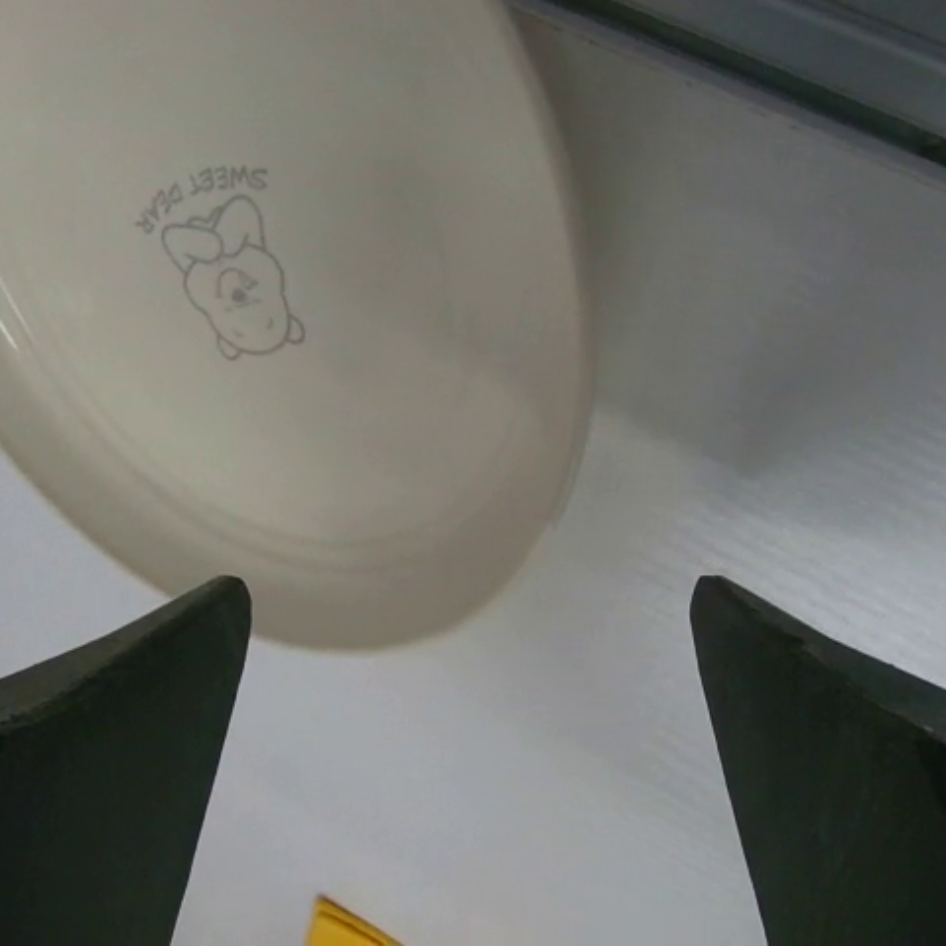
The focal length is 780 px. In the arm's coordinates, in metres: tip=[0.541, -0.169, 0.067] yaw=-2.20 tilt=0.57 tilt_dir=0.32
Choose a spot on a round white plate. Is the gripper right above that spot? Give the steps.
Round white plate: at (233, 255)
Where the gripper would land: (546, 493)
Error right in the image ~ -0.084 m
Error up in the image ~ 0.044 m
Image right, in the arm's axes = (cos(yaw), sin(yaw)) = (cos(-2.20), sin(-2.20)) = (-0.589, -0.808)
Image up, in the arm's axes = (-sin(yaw), cos(yaw)) = (0.808, -0.589)
Move = error right * image right + error up * image up = -0.084 * (-0.589, -0.808) + 0.044 * (0.808, -0.589) = (0.085, 0.042) m
Target = tip + move = (0.541, -0.169) + (0.085, 0.042) = (0.626, -0.127) m
Length of the move = sqrt(0.085**2 + 0.042**2) = 0.095 m
Lined up (within 0.02 m)? 0.095 >= 0.02, so no
